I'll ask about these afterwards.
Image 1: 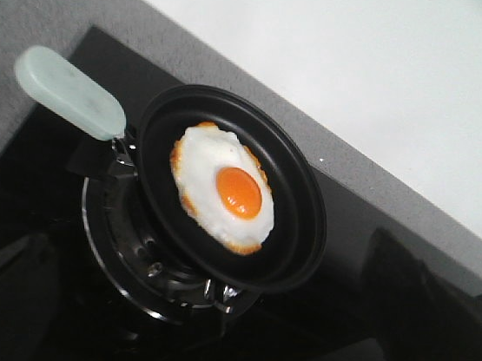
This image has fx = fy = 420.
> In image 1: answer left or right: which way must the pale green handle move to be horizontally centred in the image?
right
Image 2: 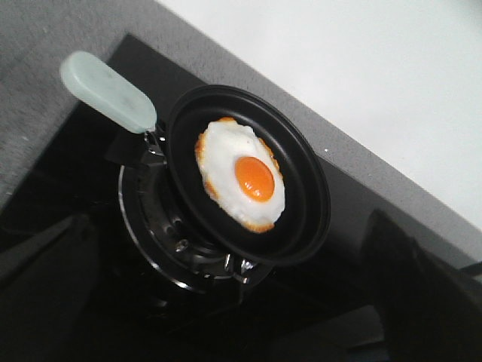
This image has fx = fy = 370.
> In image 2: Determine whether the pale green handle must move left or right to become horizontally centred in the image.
right
